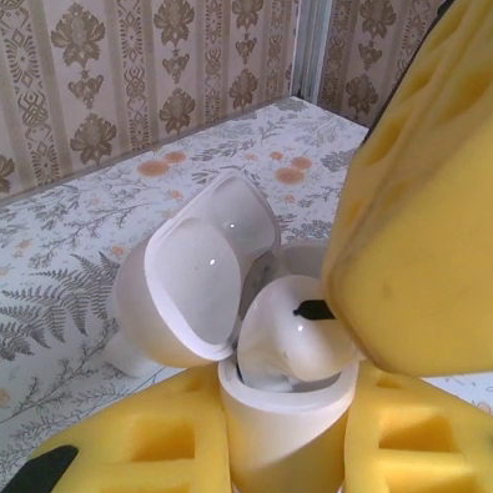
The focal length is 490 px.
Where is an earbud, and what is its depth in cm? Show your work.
Position in the image: (295, 346)
Edges: (260, 292), (309, 382)
Span in the image = √((309 − 260)² + (382 − 292)²) = 102 px
Real span ≈ 1.4 cm
Distance = focal length × real span ÷ span in the image = 490 × 1.4 ÷ 102 = 6.7 cm
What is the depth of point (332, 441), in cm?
6.9
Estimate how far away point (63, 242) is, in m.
0.51
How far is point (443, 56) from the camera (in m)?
0.07
